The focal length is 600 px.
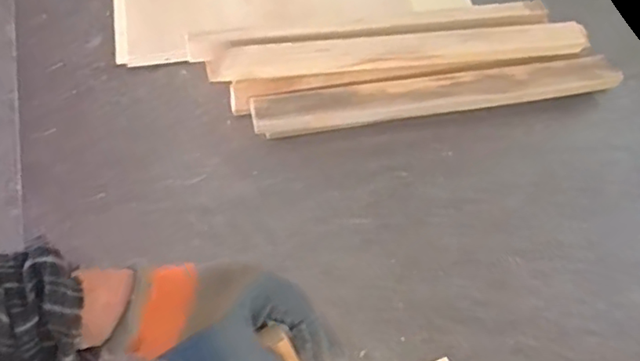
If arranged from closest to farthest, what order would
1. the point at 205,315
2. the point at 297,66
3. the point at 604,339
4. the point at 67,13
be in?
the point at 205,315 → the point at 604,339 → the point at 297,66 → the point at 67,13

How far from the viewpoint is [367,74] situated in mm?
698

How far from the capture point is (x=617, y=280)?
644mm

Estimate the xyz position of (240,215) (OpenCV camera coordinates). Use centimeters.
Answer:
(-8.5, 3.7, 64.5)

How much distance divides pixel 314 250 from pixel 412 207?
0.396 feet

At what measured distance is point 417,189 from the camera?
0.68 m

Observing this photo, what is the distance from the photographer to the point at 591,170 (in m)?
0.70

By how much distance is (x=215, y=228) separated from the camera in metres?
0.63

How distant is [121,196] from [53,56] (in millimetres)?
224

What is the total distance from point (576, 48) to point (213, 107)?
1.466 ft

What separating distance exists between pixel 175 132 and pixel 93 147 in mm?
94

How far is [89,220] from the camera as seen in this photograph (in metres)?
0.64

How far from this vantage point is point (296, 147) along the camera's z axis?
689mm

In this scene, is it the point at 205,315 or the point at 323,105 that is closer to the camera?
the point at 205,315

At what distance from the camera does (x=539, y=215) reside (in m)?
0.67

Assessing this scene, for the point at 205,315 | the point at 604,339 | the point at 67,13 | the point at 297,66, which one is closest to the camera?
the point at 205,315

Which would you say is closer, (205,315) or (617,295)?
(205,315)

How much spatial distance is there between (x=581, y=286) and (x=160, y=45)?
1.802ft

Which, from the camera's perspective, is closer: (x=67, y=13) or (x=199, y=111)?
(x=199, y=111)

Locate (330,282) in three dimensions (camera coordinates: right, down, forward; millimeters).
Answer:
(11, 105, 619)

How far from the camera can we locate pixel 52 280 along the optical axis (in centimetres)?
34.6

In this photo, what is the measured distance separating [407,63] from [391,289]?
0.863 ft

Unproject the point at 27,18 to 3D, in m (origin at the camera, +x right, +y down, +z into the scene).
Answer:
(-0.385, -0.213, 0.795)
